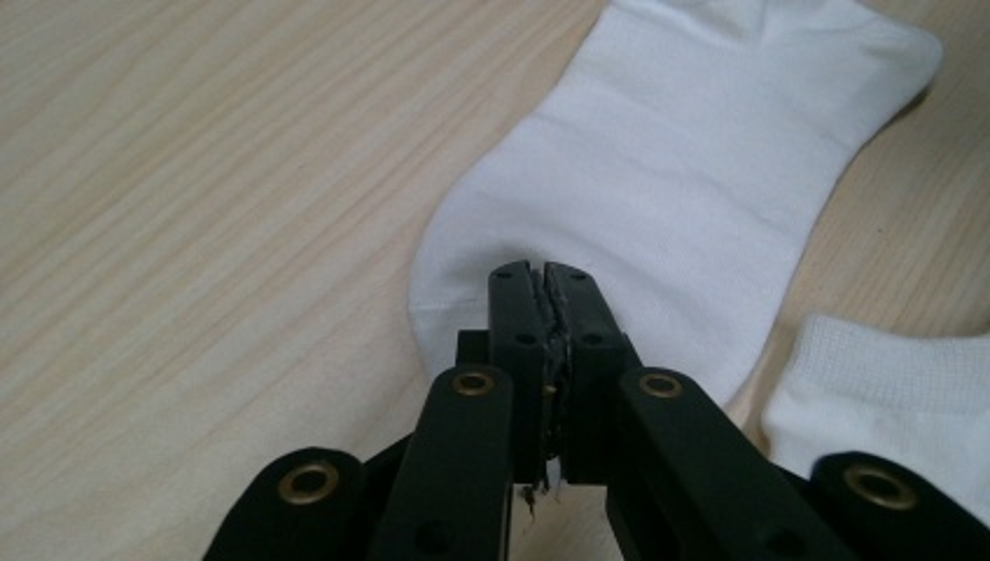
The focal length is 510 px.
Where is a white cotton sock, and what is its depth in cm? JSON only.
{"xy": [657, 181], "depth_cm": 12.3}
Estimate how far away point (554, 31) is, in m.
0.16
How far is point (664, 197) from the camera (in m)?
0.12
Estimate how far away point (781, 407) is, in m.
0.11
